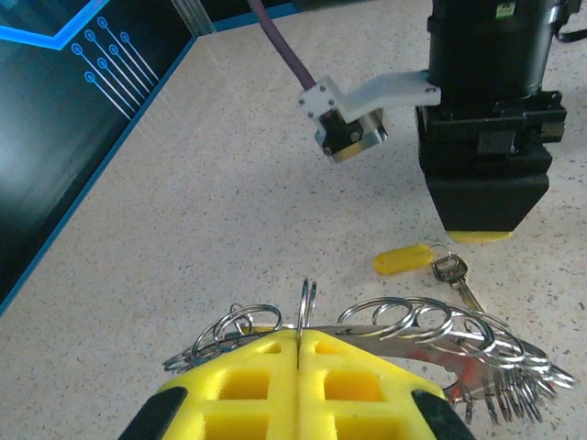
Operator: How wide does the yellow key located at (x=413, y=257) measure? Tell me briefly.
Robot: Width-wise, the yellow key located at (x=413, y=257) comes in at 19 millimeters.
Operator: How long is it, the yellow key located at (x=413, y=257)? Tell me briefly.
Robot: Measured end to end, the yellow key located at (x=413, y=257) is approximately 49 millimeters.
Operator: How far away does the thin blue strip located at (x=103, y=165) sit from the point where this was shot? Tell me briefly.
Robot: Along the camera's viewing axis, the thin blue strip located at (x=103, y=165) is 600 millimeters out.
